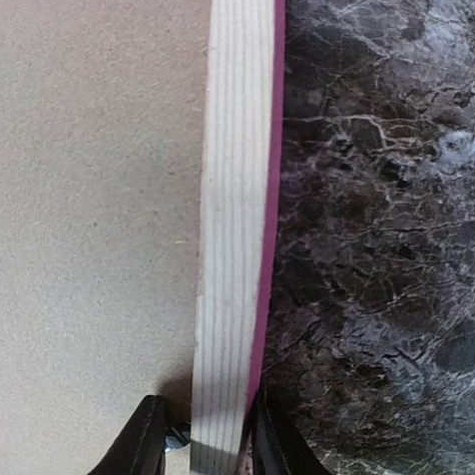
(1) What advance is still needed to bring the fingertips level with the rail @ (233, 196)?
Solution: 0.007 m.
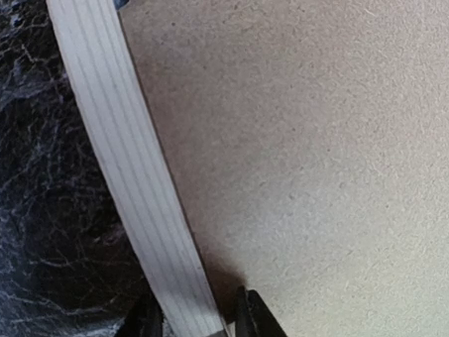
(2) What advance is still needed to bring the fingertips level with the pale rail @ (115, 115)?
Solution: 0.013 m.
